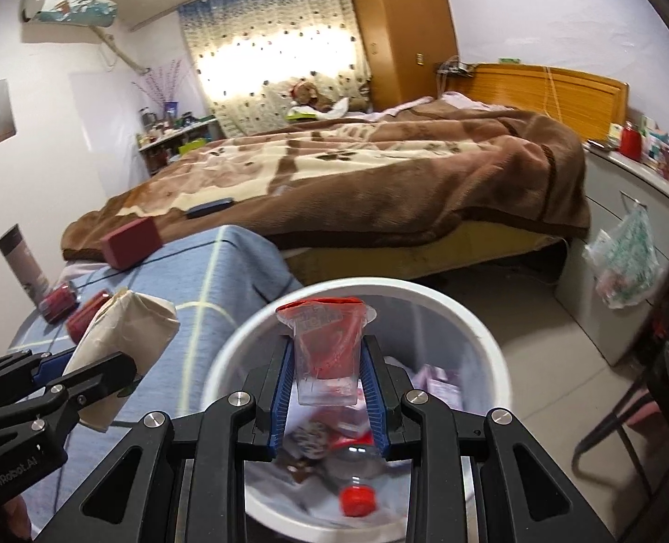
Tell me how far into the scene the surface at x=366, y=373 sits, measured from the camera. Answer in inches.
3.9 inches.
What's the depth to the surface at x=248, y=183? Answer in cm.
82.1 centimetres.
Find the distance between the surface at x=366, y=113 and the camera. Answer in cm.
225.7 centimetres.
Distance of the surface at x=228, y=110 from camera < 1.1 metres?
No.
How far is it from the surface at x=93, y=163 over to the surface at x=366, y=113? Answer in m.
2.245 metres.
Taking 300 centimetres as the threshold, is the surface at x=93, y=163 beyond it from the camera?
No.
